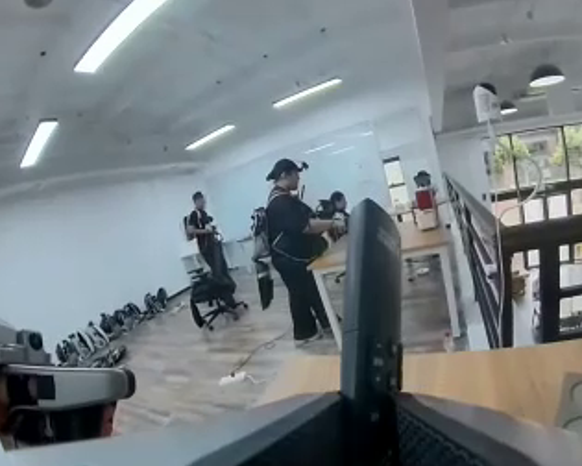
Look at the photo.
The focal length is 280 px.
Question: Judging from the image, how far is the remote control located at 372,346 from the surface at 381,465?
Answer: I get 0.05 m.

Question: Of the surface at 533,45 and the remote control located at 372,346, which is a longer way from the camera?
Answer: Probably the surface at 533,45.

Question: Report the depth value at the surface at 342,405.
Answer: The surface at 342,405 sits about 0.09 m away.

